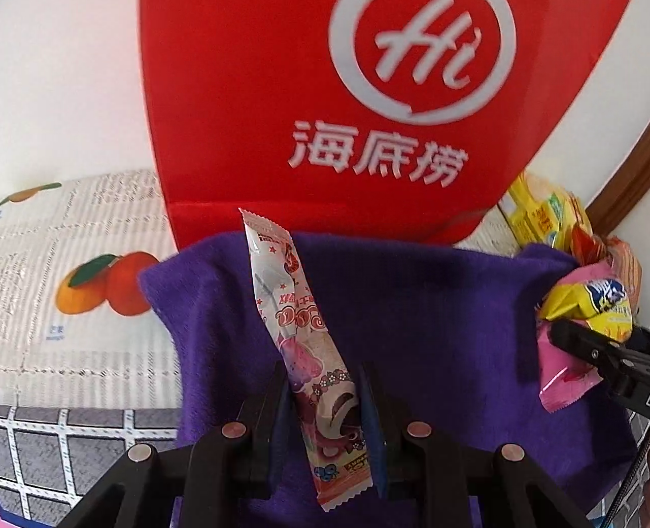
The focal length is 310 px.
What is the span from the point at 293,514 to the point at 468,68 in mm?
223

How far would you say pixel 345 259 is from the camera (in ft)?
0.600

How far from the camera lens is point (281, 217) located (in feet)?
0.580

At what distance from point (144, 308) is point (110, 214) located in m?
0.096

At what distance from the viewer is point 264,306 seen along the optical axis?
0.116m

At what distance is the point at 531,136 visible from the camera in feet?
0.482

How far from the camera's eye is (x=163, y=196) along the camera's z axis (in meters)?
0.150

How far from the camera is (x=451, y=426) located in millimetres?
158

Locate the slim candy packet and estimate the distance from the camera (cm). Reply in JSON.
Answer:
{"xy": [299, 344], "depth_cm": 11.0}

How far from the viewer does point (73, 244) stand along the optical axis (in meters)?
0.178

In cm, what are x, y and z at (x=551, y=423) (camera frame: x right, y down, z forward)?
(17.7, 11.8, 16.9)

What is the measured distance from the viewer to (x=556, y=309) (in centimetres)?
15.6

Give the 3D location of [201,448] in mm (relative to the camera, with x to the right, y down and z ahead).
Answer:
(-31, 45, 63)

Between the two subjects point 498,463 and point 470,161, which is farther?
point 470,161

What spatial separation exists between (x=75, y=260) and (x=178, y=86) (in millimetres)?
155

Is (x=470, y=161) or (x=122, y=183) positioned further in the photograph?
(x=122, y=183)

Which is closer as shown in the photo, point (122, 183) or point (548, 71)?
point (548, 71)

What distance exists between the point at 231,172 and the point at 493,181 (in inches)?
6.29
